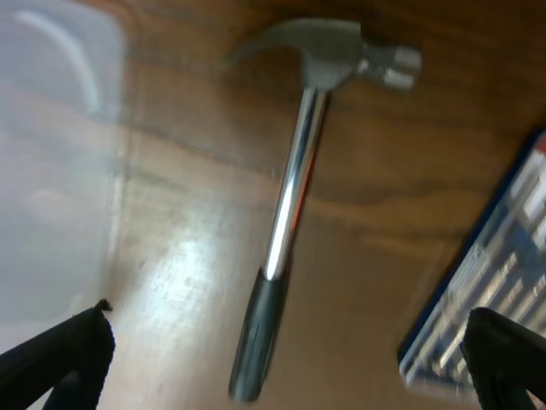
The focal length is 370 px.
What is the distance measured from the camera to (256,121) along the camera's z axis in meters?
0.144

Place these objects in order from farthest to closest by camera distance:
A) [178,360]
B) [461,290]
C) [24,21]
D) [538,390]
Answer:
[178,360], [461,290], [24,21], [538,390]

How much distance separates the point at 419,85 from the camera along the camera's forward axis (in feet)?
0.446

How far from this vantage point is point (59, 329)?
81 millimetres

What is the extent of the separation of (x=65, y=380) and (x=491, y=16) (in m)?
0.168

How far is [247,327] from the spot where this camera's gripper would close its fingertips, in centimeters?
9.2

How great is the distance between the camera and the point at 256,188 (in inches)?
6.11

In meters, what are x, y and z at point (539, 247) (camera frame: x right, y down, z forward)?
(0.118, 0.019, 0.159)

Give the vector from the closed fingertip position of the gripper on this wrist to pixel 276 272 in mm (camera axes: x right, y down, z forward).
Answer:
(-1, -4, 74)

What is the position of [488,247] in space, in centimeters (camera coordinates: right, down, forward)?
(9.6, 1.9, 16.0)

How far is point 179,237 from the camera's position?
0.166 meters

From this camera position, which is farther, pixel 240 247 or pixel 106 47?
pixel 240 247

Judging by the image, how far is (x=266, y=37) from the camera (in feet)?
0.430

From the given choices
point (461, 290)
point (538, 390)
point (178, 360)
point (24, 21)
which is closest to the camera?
point (538, 390)

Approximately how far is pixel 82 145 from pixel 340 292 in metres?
0.129

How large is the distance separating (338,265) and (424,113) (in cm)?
7.5

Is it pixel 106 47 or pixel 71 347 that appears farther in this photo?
pixel 106 47

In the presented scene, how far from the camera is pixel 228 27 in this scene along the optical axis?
0.131 metres

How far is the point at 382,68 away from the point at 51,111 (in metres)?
0.126

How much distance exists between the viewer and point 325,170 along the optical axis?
0.151 meters

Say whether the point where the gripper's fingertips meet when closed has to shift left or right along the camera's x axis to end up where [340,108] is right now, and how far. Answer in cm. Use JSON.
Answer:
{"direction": "right", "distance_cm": 2.3}

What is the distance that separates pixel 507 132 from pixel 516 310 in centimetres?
8.9

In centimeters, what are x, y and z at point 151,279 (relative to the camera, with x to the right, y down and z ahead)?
(-5.7, 3.5, 17.5)

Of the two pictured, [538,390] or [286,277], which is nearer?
[538,390]

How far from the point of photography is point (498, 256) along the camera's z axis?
16.2 cm

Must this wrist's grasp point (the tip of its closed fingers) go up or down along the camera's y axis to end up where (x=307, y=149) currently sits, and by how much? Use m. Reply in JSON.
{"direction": "up", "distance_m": 0.056}
